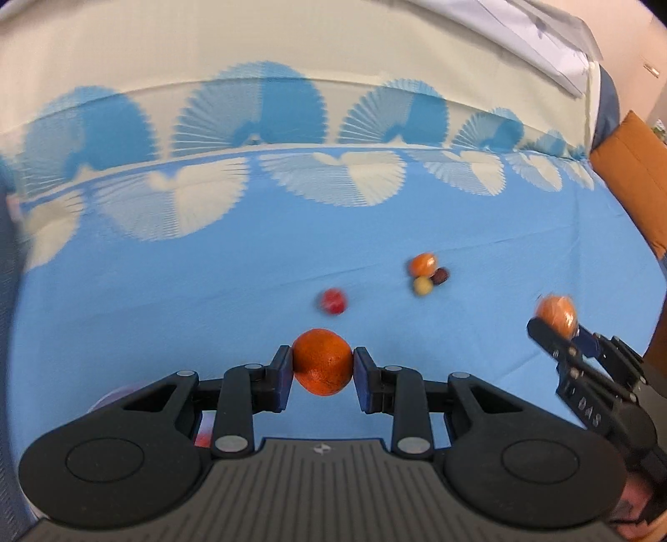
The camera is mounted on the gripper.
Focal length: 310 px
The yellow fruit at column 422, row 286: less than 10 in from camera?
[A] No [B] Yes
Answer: [A]
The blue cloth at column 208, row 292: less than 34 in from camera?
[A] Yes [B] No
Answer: [A]
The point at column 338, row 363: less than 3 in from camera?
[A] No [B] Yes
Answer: [A]
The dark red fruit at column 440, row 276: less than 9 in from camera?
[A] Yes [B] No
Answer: [B]
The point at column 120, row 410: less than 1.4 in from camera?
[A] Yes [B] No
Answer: [B]
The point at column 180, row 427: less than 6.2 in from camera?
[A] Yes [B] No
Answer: [A]
